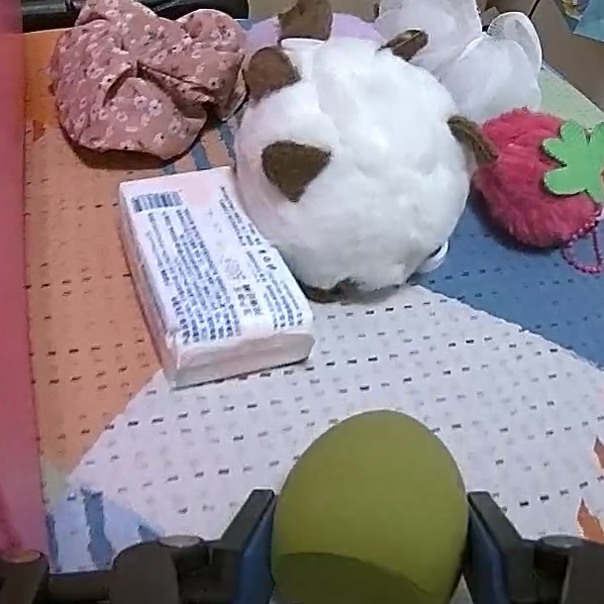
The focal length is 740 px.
Q: If the green egg-shaped sponge were perfectly sharp in this shot, would any blur on the floral scrunchie come from it being in front of the focus or behind the focus?
A: behind the focus
Q: Which of the green egg-shaped sponge or the red strawberry plush located at (540, 176) could a straight wire from the camera reach using the shorter length?
A: the green egg-shaped sponge
Q: Would light from a torch held at the red strawberry plush located at (540, 176) have to travel left or right across the picture to reach the floral scrunchie?
A: left
Q: If the tissue pack stays put and the red strawberry plush located at (540, 176) is nudged so they touch, which way is the red strawberry plush located at (540, 176) nudged, right or left, as the camera sees it?
A: left
Q: If objects were handed over in order from the top of the image to the bottom, which of the white plush located at (345, 170) or the floral scrunchie would be handed over last?
A: the white plush
Q: Were the photo printed and hung upside down on a wall, which of the green egg-shaped sponge or the floral scrunchie would be seen nearer the ceiling?
A: the green egg-shaped sponge
